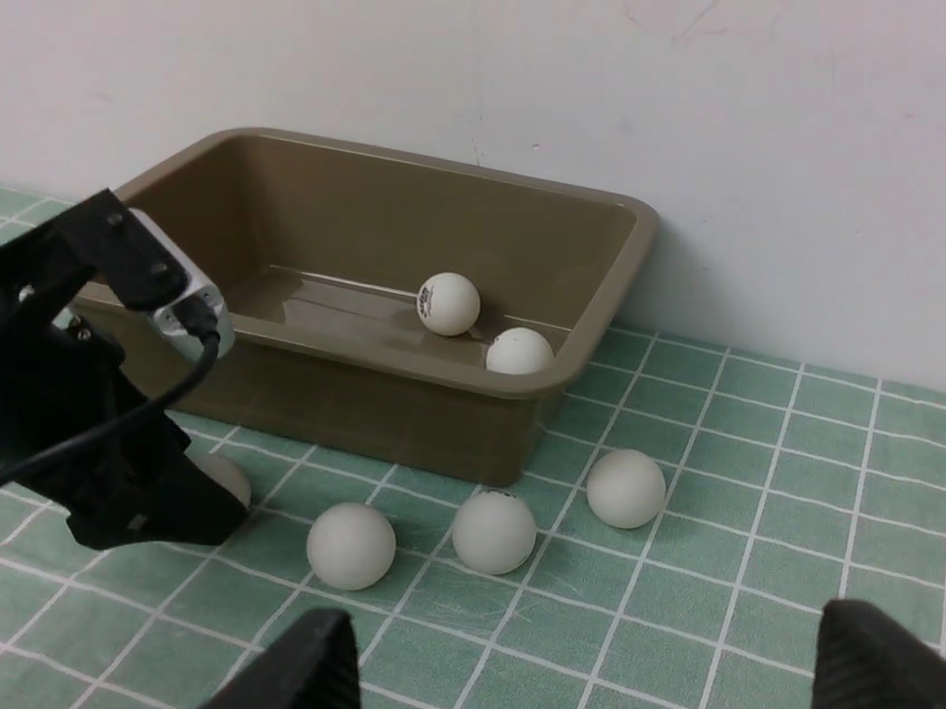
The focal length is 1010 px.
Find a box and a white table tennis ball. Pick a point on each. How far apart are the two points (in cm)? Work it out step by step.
Box: at (320, 223), depth: about 68.3 cm
White table tennis ball: at (350, 536), depth: about 45.3 cm
Difference across the image: about 19.7 cm
Depth difference = 68.3 - 45.3 = 23.0 cm
Total distance = sqrt(difference across the image^2 + depth difference^2) = sqrt(19.7^2 + 23.0^2) = 30.3 cm
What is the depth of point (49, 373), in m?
0.384
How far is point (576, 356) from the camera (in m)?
0.474
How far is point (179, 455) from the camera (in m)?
0.432
